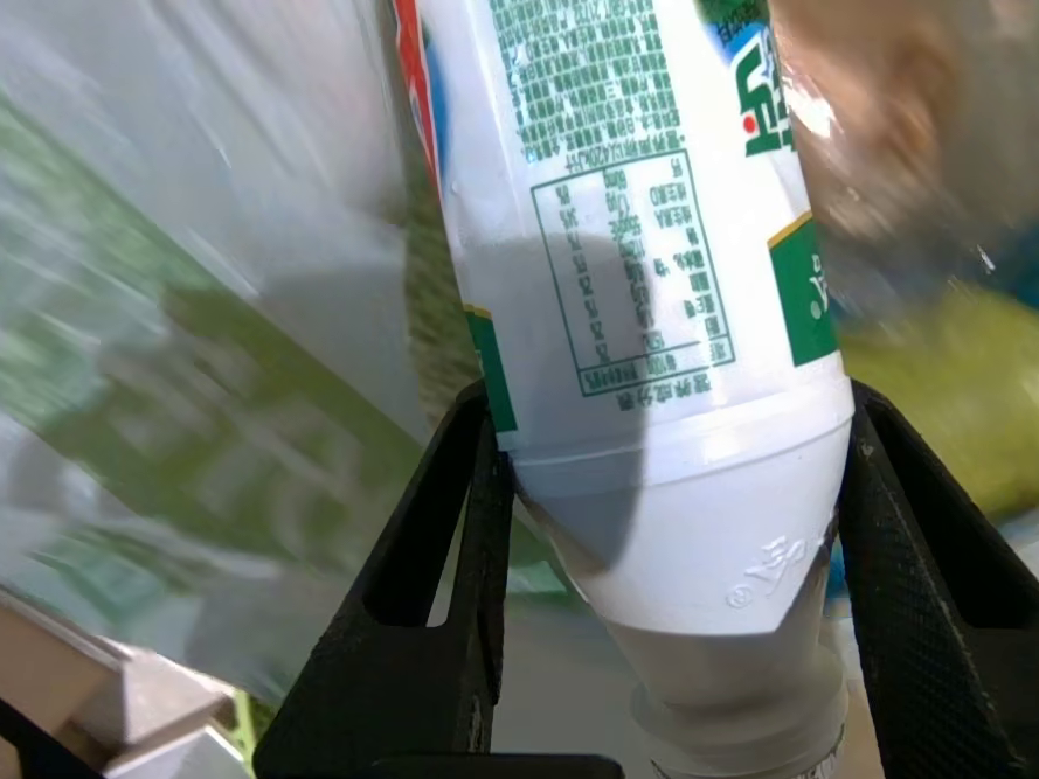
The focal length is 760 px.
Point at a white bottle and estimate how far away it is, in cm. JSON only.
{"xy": [602, 112], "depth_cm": 8.4}
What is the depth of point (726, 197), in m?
0.088
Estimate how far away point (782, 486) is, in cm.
9.4
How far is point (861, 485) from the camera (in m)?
0.104
